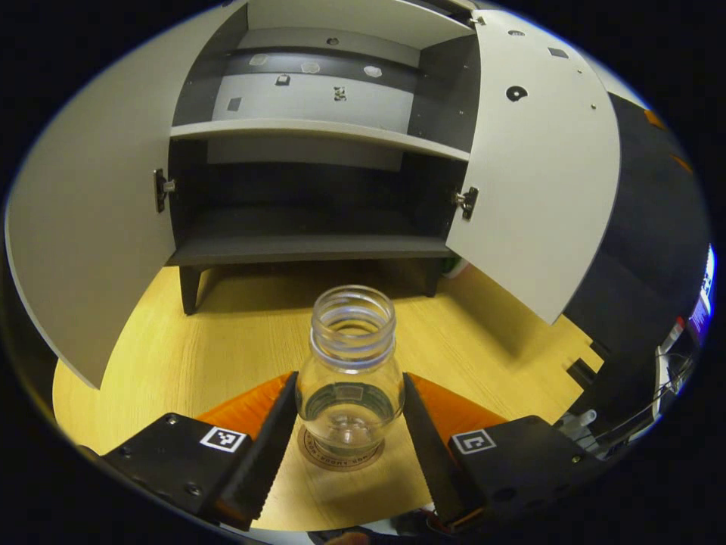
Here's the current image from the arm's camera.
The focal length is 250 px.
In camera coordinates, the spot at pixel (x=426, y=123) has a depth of 17.5 inches.
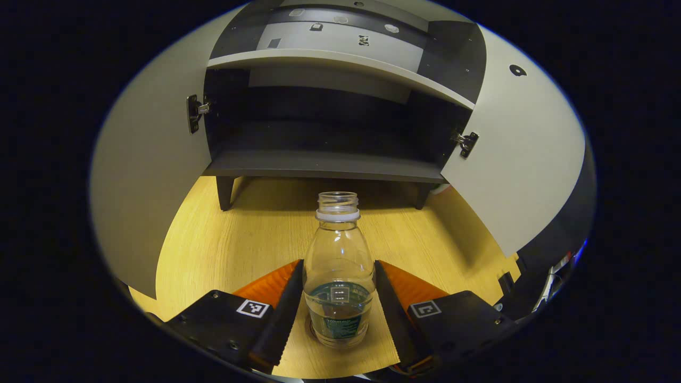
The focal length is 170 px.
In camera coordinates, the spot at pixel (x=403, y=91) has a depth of 15.5 inches.
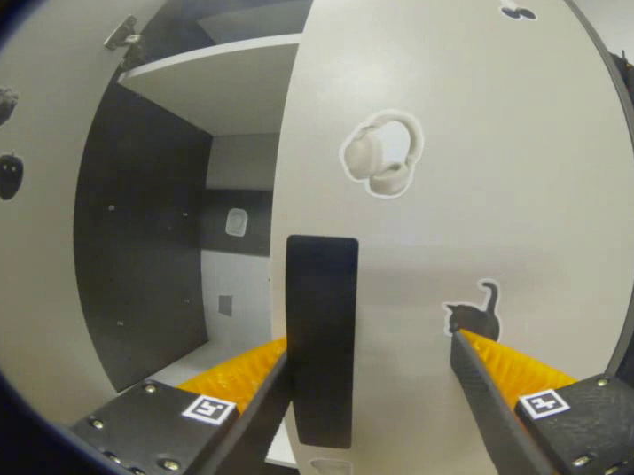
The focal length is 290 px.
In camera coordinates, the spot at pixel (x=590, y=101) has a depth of 4.3 inches.
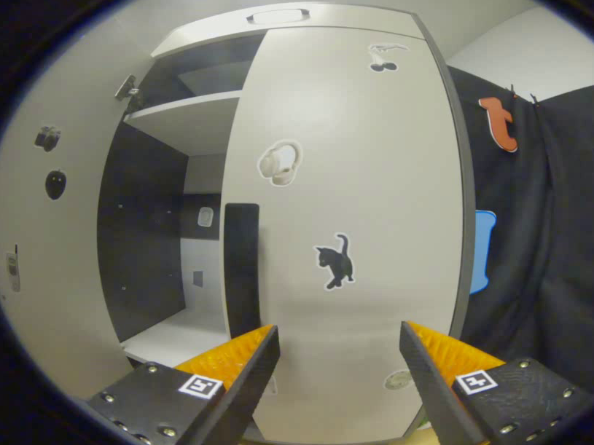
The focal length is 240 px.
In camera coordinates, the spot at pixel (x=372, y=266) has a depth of 8.3 inches.
